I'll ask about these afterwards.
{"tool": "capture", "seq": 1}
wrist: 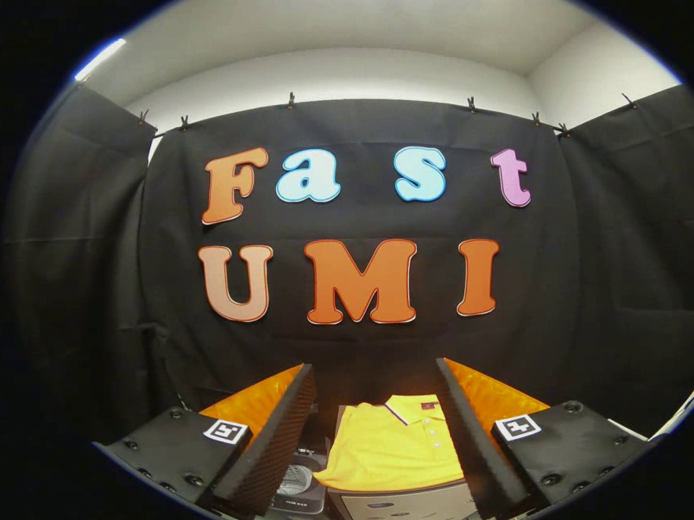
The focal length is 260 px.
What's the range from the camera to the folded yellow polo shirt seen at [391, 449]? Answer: roughly 32.5 cm
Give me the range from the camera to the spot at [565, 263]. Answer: roughly 85.6 cm
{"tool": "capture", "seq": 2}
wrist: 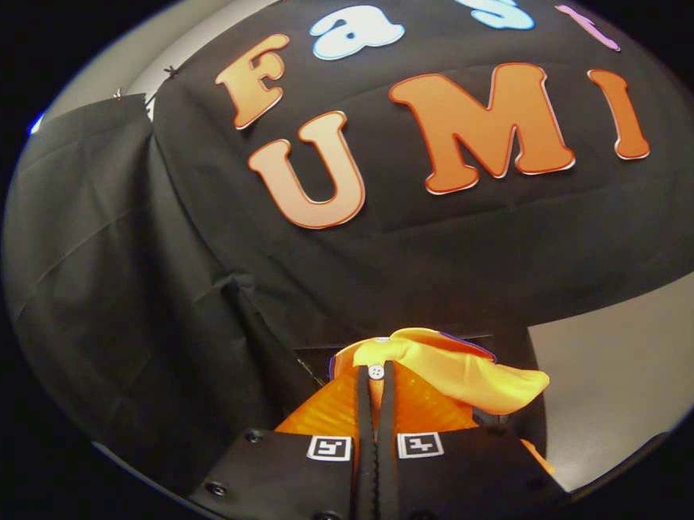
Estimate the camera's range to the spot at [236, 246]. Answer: roughly 80.2 cm
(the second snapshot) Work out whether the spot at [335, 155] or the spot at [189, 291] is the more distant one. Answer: the spot at [189, 291]
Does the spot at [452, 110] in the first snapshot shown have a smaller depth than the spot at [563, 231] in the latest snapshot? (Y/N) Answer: N
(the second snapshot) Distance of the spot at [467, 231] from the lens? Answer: roughly 55.1 cm
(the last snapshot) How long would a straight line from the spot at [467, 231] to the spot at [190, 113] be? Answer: roughly 100.9 cm
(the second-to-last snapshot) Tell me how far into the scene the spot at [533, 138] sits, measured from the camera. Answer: roughly 95.2 cm
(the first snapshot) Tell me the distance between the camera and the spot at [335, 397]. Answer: roughly 83.4 cm
